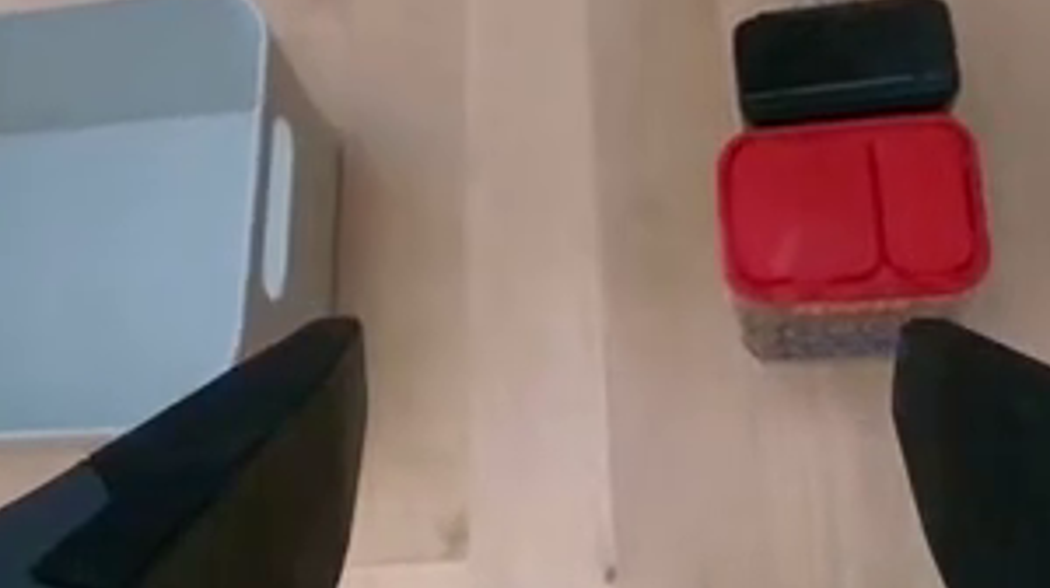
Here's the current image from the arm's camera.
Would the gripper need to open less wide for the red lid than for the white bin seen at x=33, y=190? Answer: yes
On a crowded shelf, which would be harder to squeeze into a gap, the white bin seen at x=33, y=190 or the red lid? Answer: the white bin
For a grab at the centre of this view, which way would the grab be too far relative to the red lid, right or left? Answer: left
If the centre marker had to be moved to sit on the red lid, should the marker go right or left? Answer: right
